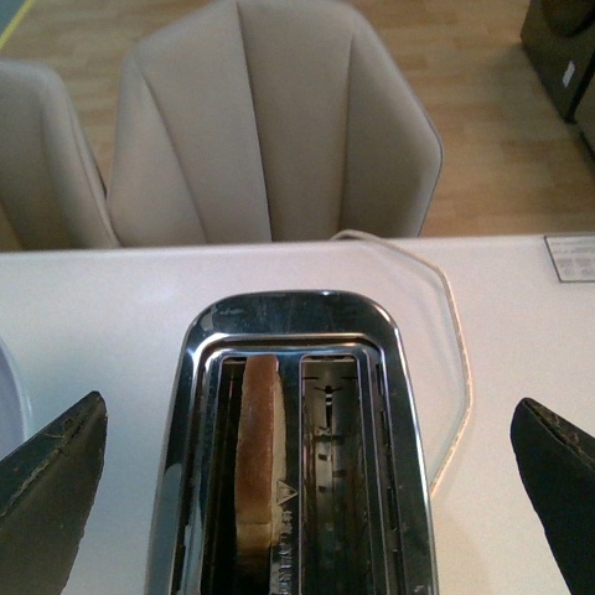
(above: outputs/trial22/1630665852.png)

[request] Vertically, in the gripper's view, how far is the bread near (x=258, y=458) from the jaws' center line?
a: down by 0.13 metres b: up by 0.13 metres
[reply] a
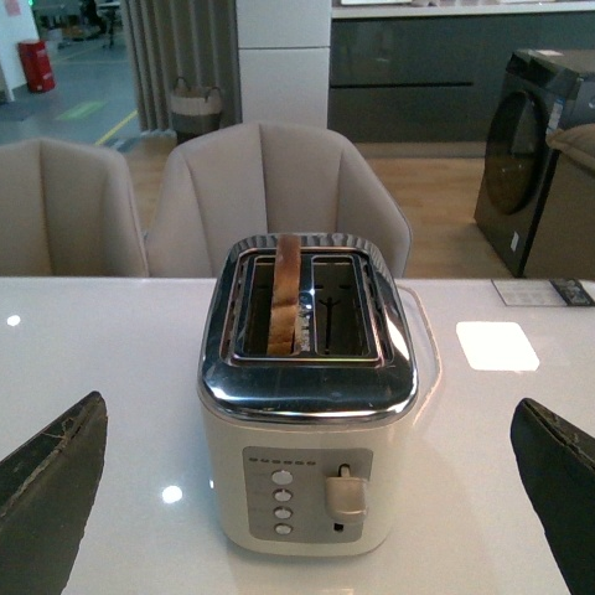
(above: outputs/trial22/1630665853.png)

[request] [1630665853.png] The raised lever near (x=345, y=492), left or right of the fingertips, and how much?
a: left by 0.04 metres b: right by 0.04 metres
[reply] b
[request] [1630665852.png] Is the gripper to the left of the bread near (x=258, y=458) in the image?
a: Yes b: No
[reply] b
